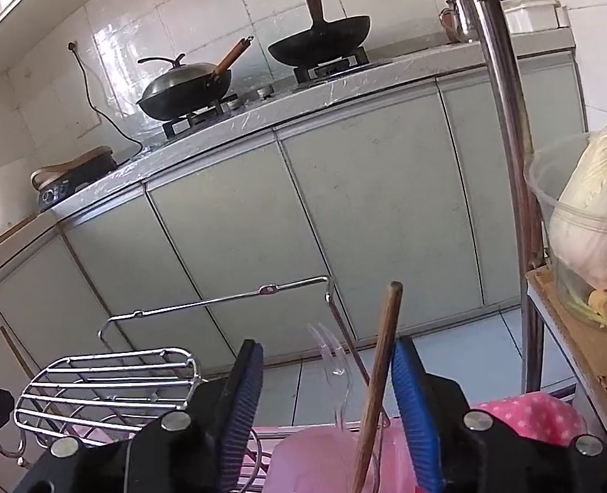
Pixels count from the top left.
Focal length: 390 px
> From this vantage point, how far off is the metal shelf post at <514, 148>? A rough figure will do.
40 centimeters
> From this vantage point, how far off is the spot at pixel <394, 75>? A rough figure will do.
79 centimeters
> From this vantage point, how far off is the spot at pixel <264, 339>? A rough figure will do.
119 centimeters
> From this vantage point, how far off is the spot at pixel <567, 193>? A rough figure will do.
32 centimeters
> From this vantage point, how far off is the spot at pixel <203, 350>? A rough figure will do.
125 centimeters
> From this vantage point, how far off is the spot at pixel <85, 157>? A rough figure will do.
111 centimeters
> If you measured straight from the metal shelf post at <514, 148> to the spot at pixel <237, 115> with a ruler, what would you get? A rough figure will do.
66 centimeters
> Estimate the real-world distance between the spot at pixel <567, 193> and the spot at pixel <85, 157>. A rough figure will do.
128 centimeters
